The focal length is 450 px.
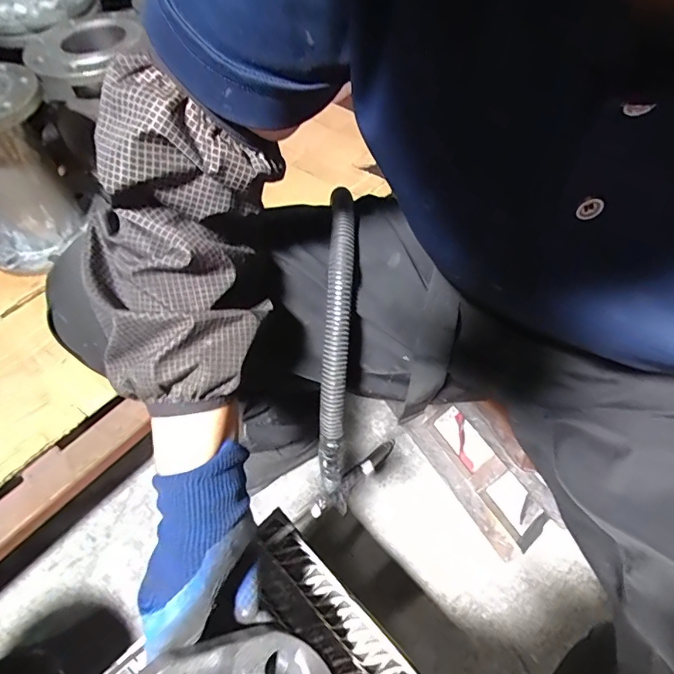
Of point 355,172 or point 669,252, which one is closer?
point 669,252

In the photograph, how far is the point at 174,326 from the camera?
0.273m

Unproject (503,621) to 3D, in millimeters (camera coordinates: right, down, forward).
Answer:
(211, 360, 569)

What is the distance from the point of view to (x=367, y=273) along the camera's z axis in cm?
38.9

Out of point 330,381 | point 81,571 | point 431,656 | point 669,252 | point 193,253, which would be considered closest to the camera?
point 669,252

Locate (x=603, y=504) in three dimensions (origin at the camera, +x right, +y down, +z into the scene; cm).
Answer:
(18.5, 11.7, 31.3)

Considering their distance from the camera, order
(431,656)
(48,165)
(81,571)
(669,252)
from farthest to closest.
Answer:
(48,165) → (81,571) → (431,656) → (669,252)

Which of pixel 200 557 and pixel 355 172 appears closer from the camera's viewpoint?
pixel 200 557

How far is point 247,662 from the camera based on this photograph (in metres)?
0.298

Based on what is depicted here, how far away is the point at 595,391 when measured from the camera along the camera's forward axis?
331 mm

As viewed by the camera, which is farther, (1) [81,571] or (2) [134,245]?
(1) [81,571]

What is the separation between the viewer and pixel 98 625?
1.940 feet

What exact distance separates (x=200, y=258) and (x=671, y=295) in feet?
0.787

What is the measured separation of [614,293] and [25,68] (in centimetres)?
77.1

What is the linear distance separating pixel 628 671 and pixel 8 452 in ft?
2.241

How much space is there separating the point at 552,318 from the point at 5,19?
82.8 centimetres

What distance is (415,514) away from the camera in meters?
0.651

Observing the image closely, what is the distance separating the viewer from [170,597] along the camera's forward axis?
10.76 inches

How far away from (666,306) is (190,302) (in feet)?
0.826

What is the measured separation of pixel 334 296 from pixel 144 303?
0.468ft

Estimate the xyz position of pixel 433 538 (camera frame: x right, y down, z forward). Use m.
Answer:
(0.135, 0.283, 0.632)

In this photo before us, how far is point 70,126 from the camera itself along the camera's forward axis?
0.732m

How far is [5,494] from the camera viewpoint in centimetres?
55.8
